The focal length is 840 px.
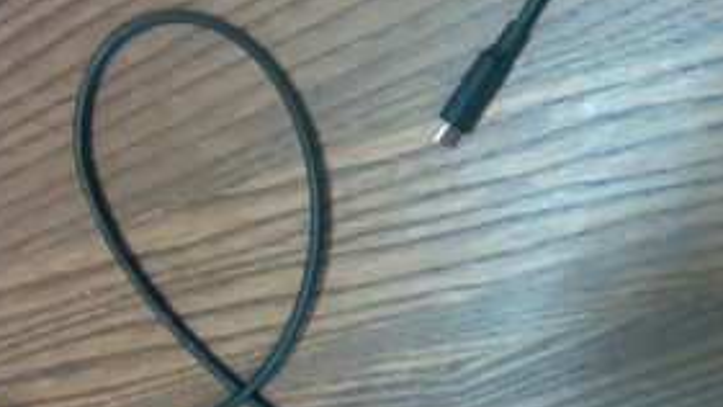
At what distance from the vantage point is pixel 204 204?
285 mm

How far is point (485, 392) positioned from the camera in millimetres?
253

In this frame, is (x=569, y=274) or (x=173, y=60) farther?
(x=173, y=60)

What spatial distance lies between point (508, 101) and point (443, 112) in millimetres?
19

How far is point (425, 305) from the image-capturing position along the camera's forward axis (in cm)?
25.9

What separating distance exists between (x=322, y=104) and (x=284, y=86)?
1.3cm

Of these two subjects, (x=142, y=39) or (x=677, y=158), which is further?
(x=142, y=39)

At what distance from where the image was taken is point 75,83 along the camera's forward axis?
301mm

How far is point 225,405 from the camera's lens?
0.927ft

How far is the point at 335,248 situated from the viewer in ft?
0.883

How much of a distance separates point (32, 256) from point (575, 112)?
0.194m

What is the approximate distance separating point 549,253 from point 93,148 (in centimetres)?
15.8

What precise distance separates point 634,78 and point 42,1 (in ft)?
0.649

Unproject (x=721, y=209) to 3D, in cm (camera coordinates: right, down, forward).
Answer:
(10.2, 0.1, 22.6)

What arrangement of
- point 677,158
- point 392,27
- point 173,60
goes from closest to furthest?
point 677,158
point 392,27
point 173,60

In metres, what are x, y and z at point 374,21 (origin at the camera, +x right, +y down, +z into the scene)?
(0.005, -0.055, 0.262)

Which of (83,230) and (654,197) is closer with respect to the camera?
(654,197)

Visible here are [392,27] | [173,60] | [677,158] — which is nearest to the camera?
[677,158]

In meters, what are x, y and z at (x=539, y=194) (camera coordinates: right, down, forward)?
(0.053, -0.003, 0.245)

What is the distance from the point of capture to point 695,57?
8.97 inches

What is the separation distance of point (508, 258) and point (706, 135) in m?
0.068

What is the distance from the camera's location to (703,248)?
0.228 m

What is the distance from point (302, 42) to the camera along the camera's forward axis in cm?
27.1
